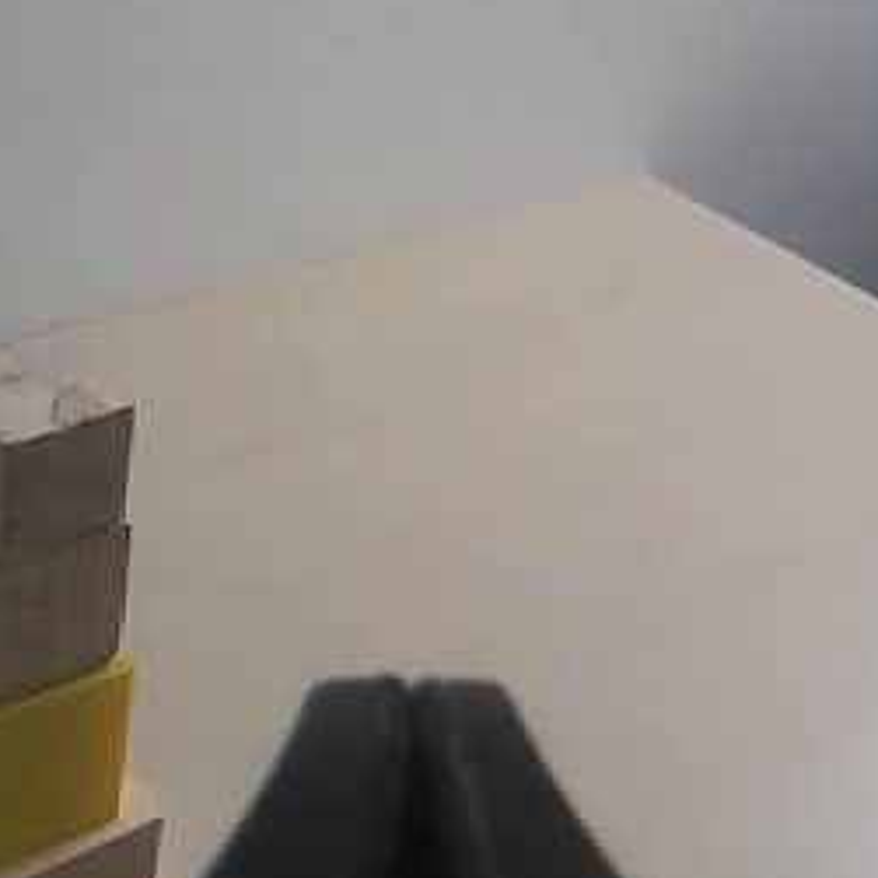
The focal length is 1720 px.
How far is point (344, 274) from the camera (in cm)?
101.0
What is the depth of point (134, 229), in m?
0.91
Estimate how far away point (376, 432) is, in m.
0.87
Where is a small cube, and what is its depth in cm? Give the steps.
Pixel: (29, 445)
Edges: (27, 348), (27, 554)
Span in pixels = 554 - 348 = 206 px
Physical span ≈ 5.4 cm
Distance = focal length · physical span / span in pixels = 1720 · 5.4 / 206 = 45.1 cm
